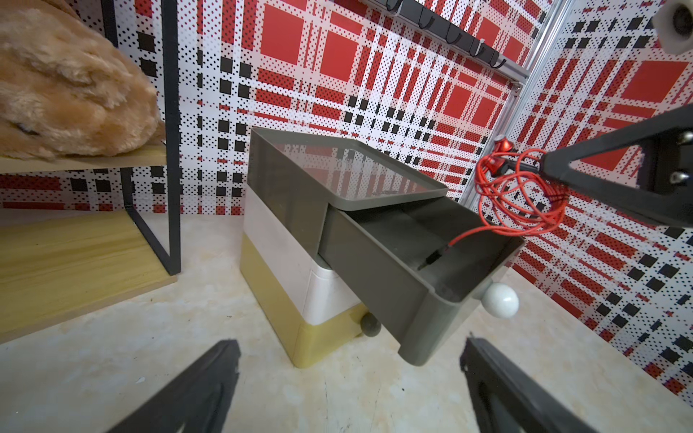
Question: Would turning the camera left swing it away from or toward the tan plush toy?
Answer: Toward.

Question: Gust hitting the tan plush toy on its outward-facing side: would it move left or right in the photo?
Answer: Right.

